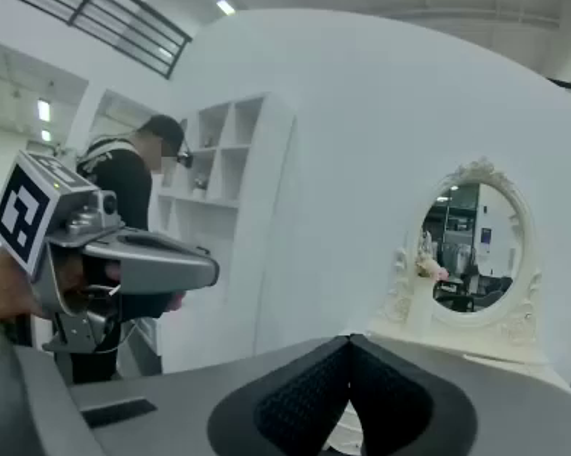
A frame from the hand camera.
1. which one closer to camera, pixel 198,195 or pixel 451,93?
Pixel 451,93
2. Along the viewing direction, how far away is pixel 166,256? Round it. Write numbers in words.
Seventeen centimetres
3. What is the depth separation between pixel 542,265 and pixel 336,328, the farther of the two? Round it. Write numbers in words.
Fifty-three centimetres
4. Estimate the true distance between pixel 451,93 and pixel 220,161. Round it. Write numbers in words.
One hundred twenty-nine centimetres
